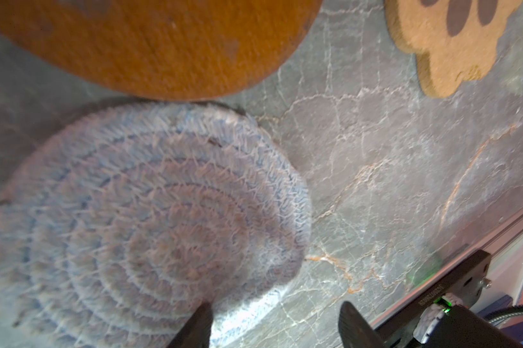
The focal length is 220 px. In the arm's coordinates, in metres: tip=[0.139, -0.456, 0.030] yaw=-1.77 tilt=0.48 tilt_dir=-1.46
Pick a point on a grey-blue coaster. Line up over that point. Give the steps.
Grey-blue coaster: pixel (149, 234)
Spot straight below the gripper: (263, 299)
Gap right in the picture ≈ -0.042 m
Gap up in the picture ≈ 0.040 m
Picture right, in the arm's axes = (cos(yaw), sin(yaw)) = (cos(-1.77), sin(-1.77)) = (-0.198, -0.980)
Picture up, in the arm's axes = (-sin(yaw), cos(yaw)) = (0.980, -0.198)
Move = gap right × picture right + gap up × picture up = -0.042 × (-0.198, -0.980) + 0.040 × (0.980, -0.198) = (0.048, 0.033) m
Goal = tip + move = (0.139, -0.456) + (0.048, 0.033) = (0.187, -0.423) m
Distance to move = √(0.048² + 0.033²) = 0.058 m
Lined up already (within 0.02 m)? 0.058 ≥ 0.02, so no
